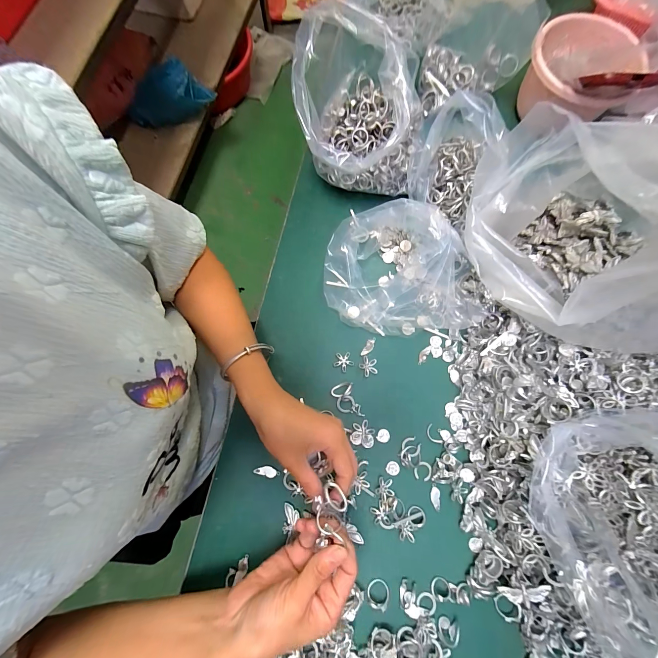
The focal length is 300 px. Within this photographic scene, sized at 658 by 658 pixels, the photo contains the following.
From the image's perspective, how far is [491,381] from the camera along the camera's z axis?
361mm

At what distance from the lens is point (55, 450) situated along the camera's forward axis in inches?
7.03

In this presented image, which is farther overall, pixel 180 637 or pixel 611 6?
pixel 611 6

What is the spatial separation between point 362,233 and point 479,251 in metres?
0.154

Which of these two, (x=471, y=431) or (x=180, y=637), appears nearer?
(x=180, y=637)

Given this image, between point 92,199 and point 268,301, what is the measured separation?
21.5 cm

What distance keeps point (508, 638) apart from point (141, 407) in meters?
0.434

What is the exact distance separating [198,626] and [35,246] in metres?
0.303

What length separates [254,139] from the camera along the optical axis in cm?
124.6

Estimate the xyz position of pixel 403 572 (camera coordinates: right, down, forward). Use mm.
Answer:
(82, 268, 335)

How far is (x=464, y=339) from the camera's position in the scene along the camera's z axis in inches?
15.20

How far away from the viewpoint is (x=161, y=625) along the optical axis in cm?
25.8

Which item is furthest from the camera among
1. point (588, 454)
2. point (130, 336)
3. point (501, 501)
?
point (501, 501)

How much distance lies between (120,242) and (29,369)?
10.7 centimetres

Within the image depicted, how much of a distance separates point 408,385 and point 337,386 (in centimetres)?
9.1

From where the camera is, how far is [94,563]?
0.199m

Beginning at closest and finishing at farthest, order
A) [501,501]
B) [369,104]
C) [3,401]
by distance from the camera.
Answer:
1. [3,401]
2. [501,501]
3. [369,104]

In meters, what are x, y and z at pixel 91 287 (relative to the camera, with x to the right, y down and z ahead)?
(-0.149, -0.026, 0.191)

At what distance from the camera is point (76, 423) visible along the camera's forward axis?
0.183 m

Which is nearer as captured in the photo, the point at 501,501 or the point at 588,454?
the point at 588,454

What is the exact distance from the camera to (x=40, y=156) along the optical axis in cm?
17.2

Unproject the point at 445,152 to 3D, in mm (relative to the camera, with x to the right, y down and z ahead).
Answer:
(158, -241, 415)

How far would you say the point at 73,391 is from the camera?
181 millimetres
